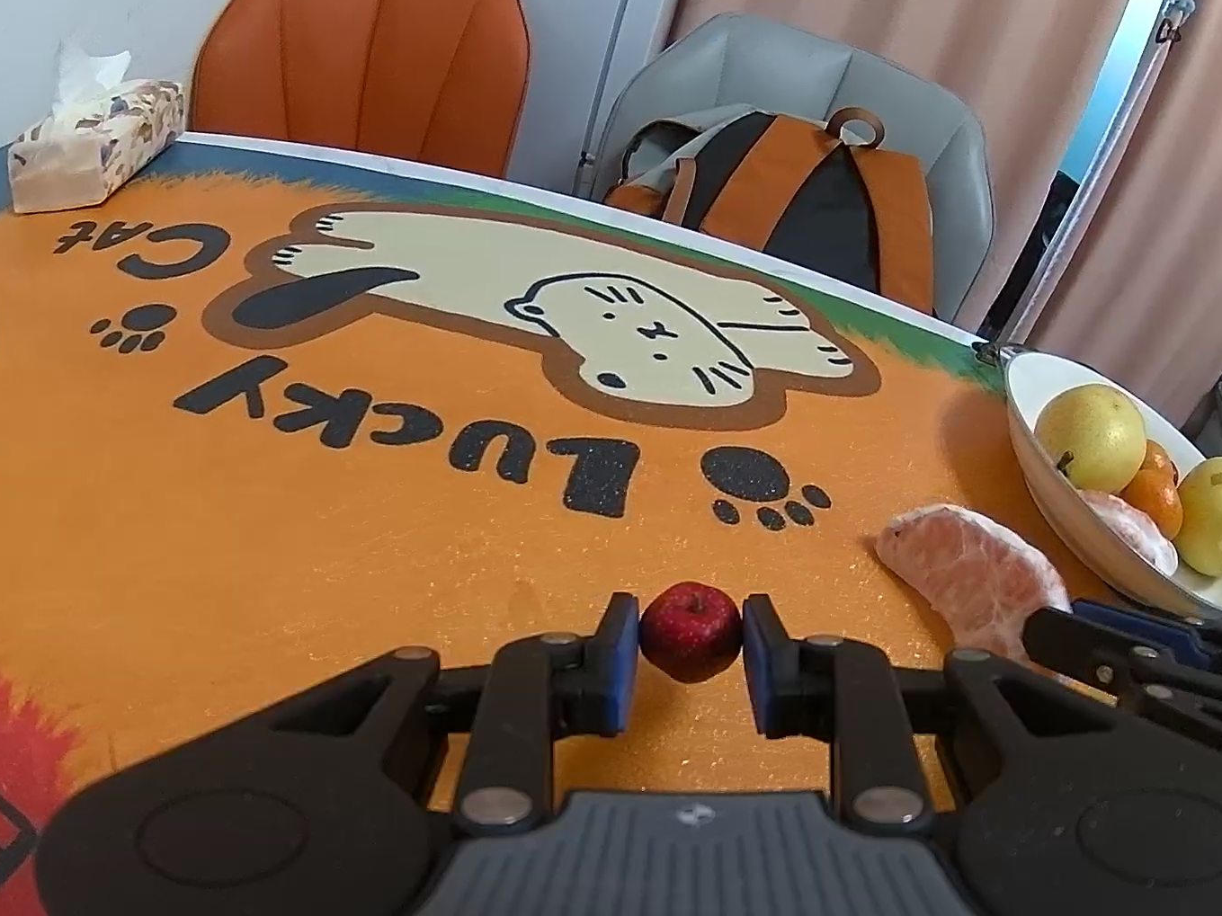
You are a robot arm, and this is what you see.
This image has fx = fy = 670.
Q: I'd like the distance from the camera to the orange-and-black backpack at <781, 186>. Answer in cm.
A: Roughly 65.1 centimeters.
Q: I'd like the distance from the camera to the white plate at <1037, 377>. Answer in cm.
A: Roughly 36.1 centimeters.
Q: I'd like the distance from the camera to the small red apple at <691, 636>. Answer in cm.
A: Roughly 13.8 centimeters.
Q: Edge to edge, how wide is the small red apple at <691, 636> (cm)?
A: Something like 2.2 centimeters.
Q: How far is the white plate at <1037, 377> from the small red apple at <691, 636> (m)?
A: 0.315 meters
